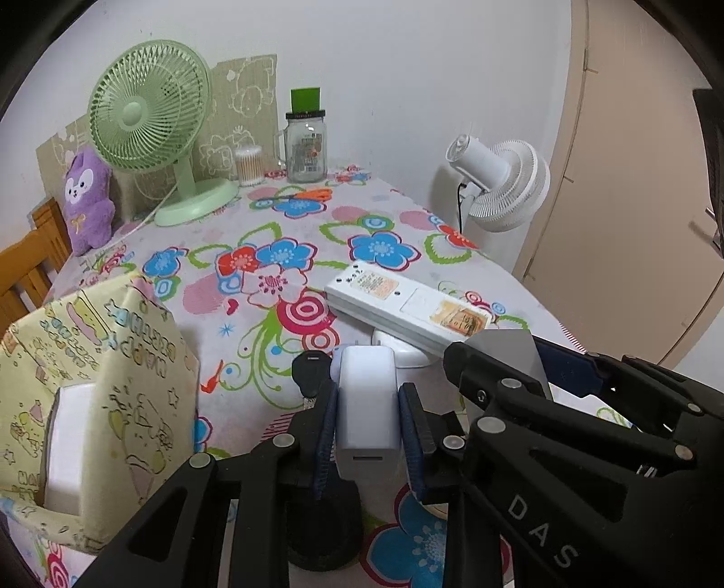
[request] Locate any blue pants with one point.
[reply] I don't see the blue pants anywhere in the frame.
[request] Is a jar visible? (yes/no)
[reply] yes
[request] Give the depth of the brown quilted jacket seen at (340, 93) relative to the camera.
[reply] No brown quilted jacket in view, so I can't say.
